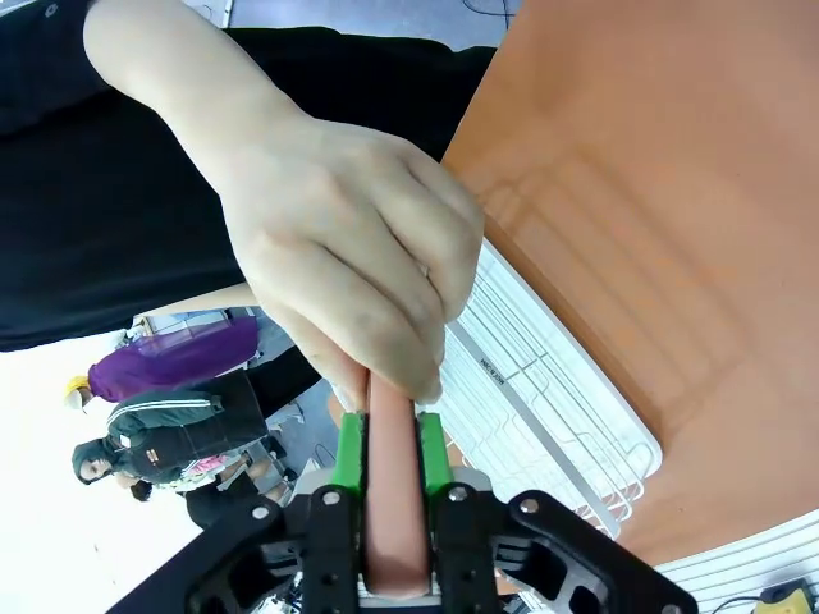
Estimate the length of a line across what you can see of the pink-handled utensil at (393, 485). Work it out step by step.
True size ≈ 1.4 cm
Endpoints: (367, 485), (420, 485)
Size in the image = 420 − 367 = 53 px
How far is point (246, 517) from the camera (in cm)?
9.5
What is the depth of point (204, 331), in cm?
234.6
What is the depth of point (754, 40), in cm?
24.3
